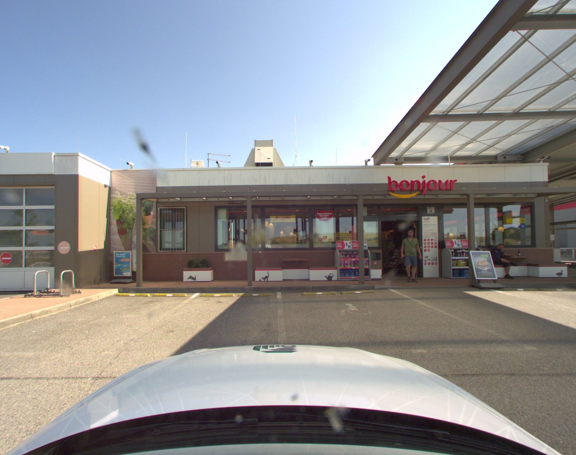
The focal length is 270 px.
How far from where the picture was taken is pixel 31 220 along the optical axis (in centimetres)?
1182

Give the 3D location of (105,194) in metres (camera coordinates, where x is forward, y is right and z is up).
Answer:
(9.82, -6.99, 1.23)

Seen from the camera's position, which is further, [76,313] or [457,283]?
[457,283]

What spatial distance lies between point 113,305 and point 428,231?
1101cm

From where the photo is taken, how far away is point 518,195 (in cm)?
1103

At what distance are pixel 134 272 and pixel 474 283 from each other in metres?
11.8

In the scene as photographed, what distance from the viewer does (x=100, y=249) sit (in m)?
9.34

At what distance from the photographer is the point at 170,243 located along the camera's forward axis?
33.1ft

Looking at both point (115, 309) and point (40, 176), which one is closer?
point (115, 309)

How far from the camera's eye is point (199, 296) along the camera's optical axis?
7552 millimetres

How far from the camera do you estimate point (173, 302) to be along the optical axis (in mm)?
7409

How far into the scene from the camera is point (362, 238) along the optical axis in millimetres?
8954

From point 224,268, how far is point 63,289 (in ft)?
16.8

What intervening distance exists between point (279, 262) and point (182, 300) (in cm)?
421

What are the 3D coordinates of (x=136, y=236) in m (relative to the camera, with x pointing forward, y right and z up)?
(9.80, -5.83, -0.33)

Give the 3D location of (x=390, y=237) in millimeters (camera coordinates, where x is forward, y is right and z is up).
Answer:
(15262, 5700, -588)

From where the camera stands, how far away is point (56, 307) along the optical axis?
557cm

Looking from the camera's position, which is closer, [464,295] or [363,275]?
[464,295]

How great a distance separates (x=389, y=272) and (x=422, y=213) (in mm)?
3548

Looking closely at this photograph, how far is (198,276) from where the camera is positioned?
9.54m

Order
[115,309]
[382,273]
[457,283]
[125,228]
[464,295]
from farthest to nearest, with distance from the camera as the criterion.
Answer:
[382,273] → [125,228] → [457,283] → [464,295] → [115,309]

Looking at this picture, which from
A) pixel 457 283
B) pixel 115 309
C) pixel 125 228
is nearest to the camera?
pixel 115 309

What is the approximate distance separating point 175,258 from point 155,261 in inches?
30.9
